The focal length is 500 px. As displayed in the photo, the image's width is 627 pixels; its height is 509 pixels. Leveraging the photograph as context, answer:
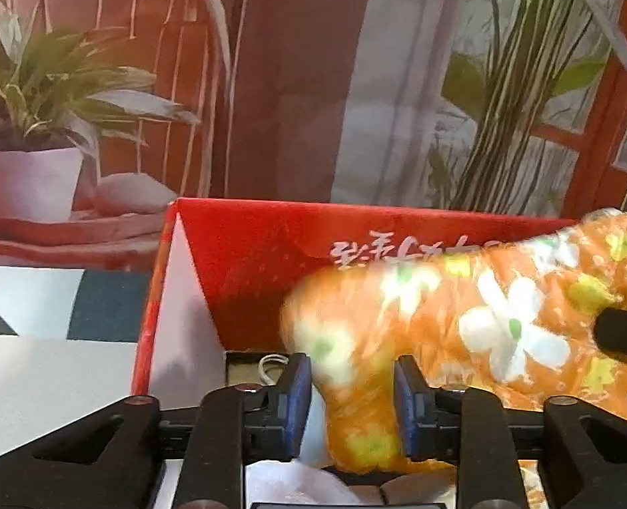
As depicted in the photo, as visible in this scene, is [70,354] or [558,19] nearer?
[70,354]

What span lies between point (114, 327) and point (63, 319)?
4.2 centimetres

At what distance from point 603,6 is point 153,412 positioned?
0.523 metres

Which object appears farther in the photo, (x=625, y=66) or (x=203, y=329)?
(x=625, y=66)

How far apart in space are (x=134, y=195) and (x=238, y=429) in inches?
16.68

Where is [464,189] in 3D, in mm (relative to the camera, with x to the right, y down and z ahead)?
(159, -69, 508)

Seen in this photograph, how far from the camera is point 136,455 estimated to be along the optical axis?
7.5cm

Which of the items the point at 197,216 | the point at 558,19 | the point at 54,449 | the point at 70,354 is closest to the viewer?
the point at 54,449

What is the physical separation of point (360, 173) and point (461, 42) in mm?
162

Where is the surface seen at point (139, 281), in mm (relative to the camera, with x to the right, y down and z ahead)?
(-141, 22, 387)

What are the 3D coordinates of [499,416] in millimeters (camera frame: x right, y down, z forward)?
(35, 31, 86)

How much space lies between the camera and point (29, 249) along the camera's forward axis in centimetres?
47.8

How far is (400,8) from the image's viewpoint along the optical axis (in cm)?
38.9

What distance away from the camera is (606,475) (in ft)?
0.195

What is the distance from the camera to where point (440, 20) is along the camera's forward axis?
398 mm

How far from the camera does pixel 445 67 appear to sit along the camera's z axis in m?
0.426

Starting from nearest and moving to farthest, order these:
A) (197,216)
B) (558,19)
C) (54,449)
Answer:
1. (54,449)
2. (197,216)
3. (558,19)

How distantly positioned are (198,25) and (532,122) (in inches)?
13.46

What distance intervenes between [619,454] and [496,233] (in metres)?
0.215

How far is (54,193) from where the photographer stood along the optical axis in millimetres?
446

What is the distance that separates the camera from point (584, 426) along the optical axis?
81 mm

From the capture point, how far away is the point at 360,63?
1.369ft

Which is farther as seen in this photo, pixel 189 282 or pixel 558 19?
pixel 558 19
